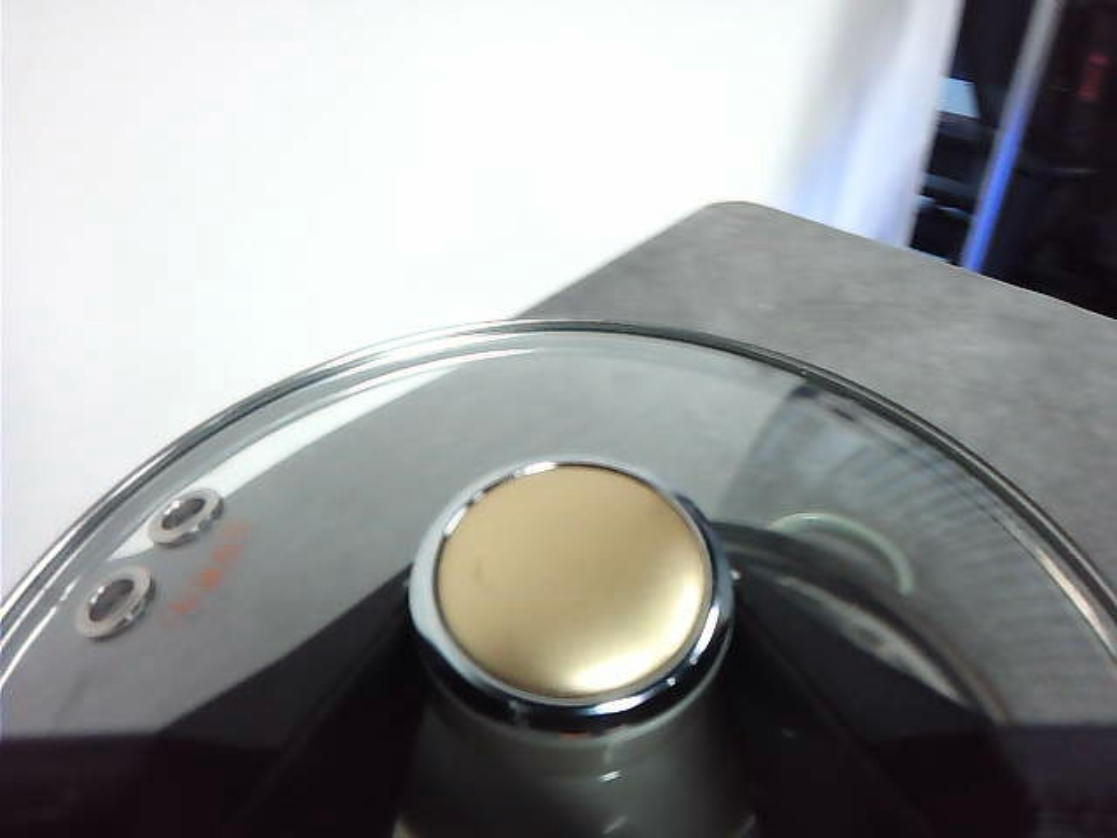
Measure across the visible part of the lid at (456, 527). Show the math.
Physical span: about 19.8 cm
Edges: (66, 533), (1045, 519)
Apparent span = sqrt((1045 - 66)^2 + (533 - 519)^2) = 979 px
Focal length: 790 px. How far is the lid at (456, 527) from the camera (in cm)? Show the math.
Depth = focal length * physical span / apparent span = 790 * 19.8 / 979 = 16.0 cm
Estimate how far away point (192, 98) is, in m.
0.457
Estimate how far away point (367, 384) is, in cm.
19.3
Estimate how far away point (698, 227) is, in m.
0.878
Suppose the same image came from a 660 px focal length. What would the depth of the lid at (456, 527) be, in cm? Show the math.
Depth = focal length * physical span / apparent span = 660 * 19.8 / 979 = 13.3 cm
